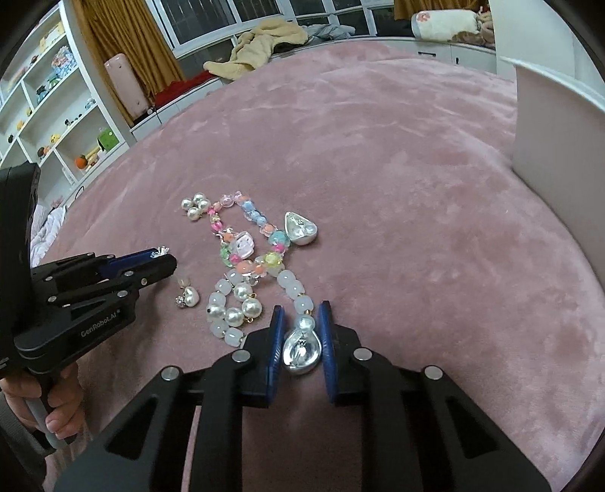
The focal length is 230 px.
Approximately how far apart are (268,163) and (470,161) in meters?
0.17

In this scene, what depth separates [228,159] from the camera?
22.4 cm

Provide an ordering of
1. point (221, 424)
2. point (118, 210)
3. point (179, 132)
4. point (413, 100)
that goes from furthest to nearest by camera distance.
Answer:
1. point (179, 132)
2. point (118, 210)
3. point (413, 100)
4. point (221, 424)

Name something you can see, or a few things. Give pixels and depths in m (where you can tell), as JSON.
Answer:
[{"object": "silver teardrop pendant", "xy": [301, 349], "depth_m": 0.095}, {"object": "white box", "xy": [556, 125]}, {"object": "bead bracelets", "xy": [242, 260]}]

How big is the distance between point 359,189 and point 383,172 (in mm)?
24

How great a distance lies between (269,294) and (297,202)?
0.07 metres

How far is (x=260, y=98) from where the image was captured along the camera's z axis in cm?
31.8

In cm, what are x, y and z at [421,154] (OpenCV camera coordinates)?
(9.2, -7.5, 15.2)

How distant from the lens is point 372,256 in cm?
11.7

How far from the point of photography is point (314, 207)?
15.0 cm

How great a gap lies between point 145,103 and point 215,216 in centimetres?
178.4

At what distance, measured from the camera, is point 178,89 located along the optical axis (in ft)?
3.82

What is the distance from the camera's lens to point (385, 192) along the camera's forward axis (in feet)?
0.46

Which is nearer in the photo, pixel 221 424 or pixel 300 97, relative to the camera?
pixel 221 424

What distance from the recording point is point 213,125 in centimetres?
29.3

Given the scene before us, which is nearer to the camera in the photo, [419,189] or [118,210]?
[419,189]

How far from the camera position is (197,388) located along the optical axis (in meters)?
0.06

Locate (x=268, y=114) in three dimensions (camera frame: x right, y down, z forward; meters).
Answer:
(-0.045, -0.182, 0.268)
